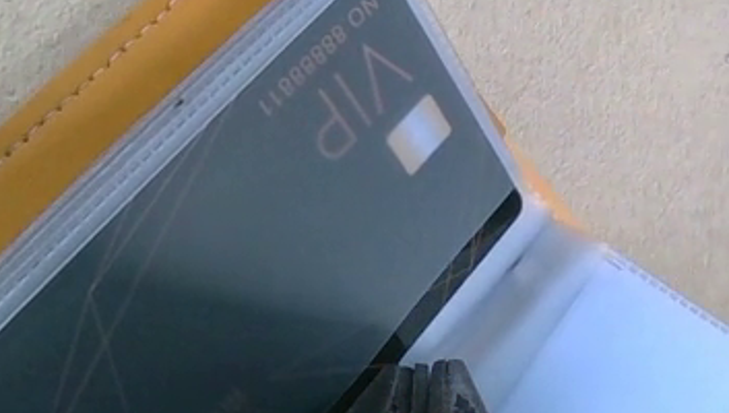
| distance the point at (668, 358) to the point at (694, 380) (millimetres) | 6 |
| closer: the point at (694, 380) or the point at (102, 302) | point at (102, 302) |
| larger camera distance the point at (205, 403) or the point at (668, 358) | point at (668, 358) |
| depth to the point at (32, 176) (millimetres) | 127 |
